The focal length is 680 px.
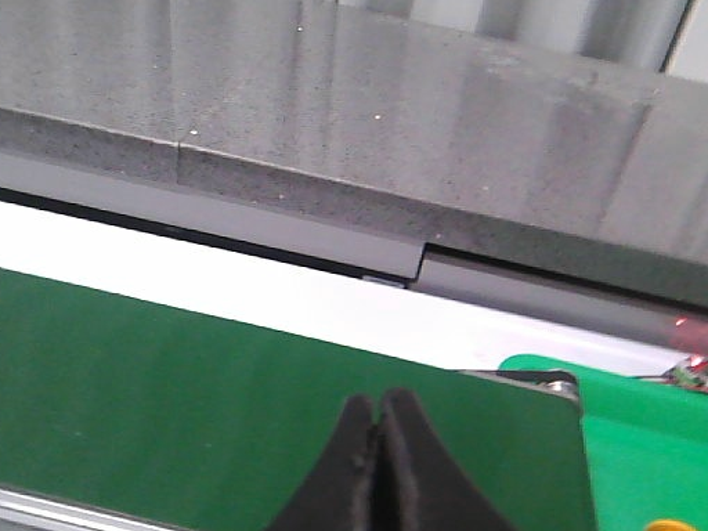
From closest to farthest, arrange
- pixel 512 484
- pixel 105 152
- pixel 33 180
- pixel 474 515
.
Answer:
pixel 474 515, pixel 512 484, pixel 105 152, pixel 33 180

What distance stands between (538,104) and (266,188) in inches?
16.61

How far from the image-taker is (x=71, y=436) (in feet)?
1.116

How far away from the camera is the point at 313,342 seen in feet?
1.394

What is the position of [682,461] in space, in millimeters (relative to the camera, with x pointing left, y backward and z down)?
(-237, -490, 141)

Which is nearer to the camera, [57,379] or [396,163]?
[57,379]

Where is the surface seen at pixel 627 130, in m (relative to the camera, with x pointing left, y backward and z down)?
(-0.327, -0.809, -0.161)

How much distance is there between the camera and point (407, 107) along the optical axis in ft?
2.452

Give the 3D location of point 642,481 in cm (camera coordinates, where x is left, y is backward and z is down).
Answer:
(-19.8, -46.8, 14.9)

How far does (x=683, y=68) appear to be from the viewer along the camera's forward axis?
1057 millimetres

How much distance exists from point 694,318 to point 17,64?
661mm

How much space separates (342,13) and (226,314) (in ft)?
2.166

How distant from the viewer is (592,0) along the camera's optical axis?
3.404ft

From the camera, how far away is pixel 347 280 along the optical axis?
0.614 metres

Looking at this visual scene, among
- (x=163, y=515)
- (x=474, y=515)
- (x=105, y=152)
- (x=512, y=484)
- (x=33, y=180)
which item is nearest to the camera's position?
(x=474, y=515)

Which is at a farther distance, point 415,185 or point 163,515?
point 415,185

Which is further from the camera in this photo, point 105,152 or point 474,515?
point 105,152

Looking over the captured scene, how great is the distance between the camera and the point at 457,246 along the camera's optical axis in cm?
57.7

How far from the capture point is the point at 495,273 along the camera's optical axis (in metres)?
0.607

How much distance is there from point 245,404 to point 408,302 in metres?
0.253

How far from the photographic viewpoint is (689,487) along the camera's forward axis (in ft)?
1.543

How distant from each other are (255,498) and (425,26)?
35.32 inches

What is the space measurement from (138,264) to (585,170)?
17.11 inches
